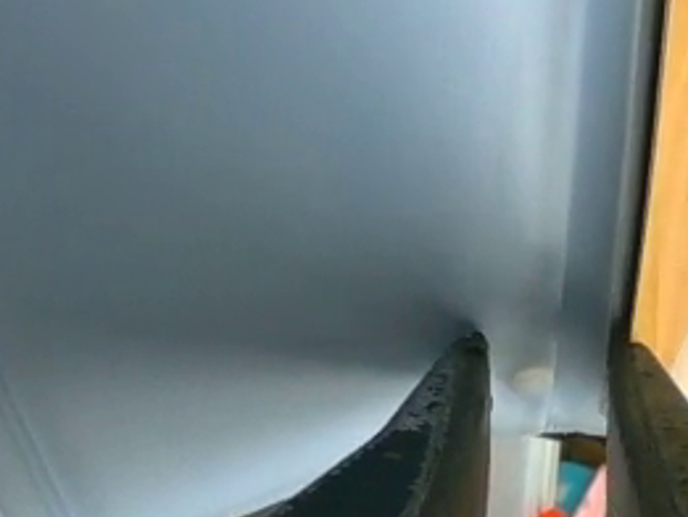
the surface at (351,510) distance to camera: 8.9 centimeters
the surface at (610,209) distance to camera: 14.3 centimeters
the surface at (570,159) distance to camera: 13.6 centimeters
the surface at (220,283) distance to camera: 12.6 centimeters
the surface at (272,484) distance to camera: 14.8 centimeters
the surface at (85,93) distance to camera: 10.5 centimeters
